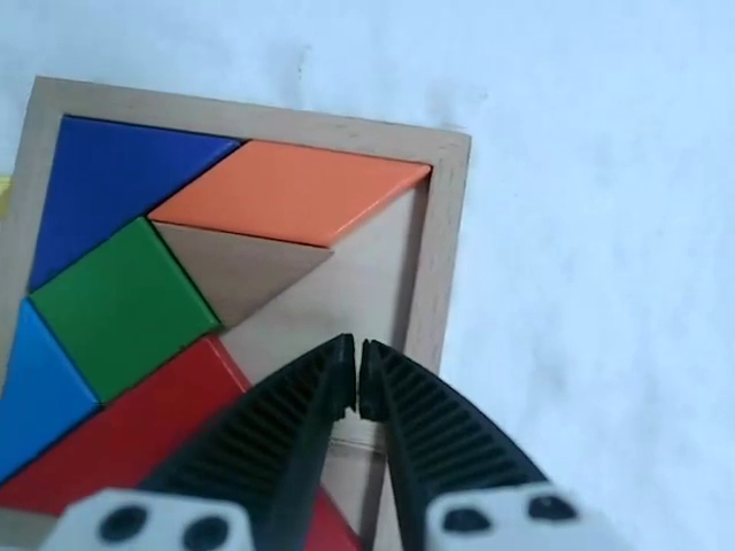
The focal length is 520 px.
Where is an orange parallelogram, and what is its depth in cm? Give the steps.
Pixel: (292, 195)
Opposite edges: (283, 240), (296, 146)
Size in pixels = √((296 - 283)² + (240 - 146)²) = 95 px
Real size ≈ 2.8 cm
Distance = focal length × real size / size in pixels = 520 × 2.8 / 95 = 15.3 cm
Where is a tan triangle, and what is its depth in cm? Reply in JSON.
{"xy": [236, 270], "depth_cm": 14.5}
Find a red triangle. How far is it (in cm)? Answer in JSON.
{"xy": [148, 435], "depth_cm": 13.4}
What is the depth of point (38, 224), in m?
0.143
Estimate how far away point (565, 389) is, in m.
0.149
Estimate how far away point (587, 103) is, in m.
0.159
